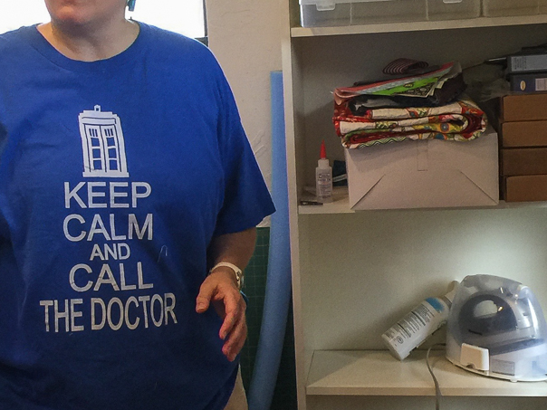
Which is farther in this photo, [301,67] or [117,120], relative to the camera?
[301,67]

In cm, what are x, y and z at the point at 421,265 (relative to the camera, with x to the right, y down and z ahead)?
(39, 16, 236)

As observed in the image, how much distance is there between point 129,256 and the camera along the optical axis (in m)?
1.35

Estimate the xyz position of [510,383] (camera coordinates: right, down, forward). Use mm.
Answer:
(552, 420, 2097)

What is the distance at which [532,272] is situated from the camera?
2.33 meters

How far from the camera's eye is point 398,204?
1962mm

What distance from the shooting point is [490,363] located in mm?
2131

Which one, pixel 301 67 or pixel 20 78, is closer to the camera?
pixel 20 78

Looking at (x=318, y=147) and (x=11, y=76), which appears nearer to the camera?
(x=11, y=76)

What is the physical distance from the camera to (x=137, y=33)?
4.83 feet

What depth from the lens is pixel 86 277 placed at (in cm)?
133

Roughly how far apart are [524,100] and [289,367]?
90 cm

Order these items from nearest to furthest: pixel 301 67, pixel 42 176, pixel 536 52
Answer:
1. pixel 42 176
2. pixel 536 52
3. pixel 301 67

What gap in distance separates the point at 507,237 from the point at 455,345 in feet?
1.05

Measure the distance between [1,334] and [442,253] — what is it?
1.32 meters

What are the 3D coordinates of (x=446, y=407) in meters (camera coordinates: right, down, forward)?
(0.47, 0.55, 2.40)

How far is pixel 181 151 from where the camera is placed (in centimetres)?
141

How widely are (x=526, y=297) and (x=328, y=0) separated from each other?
857mm

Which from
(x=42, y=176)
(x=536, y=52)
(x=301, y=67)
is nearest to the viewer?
(x=42, y=176)

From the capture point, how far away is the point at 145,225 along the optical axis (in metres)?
1.37

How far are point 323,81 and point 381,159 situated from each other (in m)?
0.42

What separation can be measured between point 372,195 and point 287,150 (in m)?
0.22

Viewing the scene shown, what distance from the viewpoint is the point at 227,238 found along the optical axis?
1.56 m
